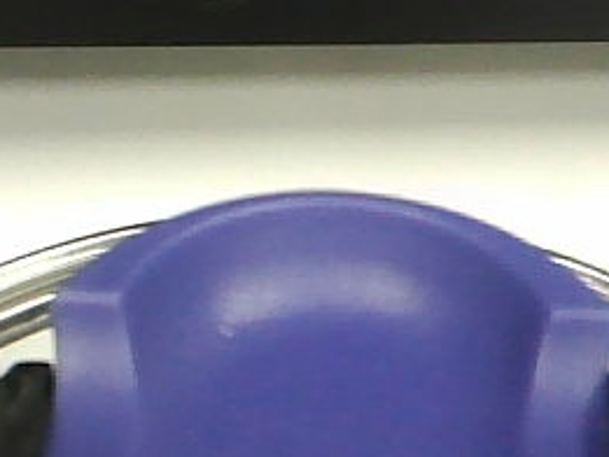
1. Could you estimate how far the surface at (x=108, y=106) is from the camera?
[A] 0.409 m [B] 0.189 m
A
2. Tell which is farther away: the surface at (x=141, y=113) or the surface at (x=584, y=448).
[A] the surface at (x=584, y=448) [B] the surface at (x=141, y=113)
B
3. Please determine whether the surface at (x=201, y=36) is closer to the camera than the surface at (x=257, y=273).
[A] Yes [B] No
B
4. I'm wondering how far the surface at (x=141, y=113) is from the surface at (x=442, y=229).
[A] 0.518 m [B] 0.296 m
B
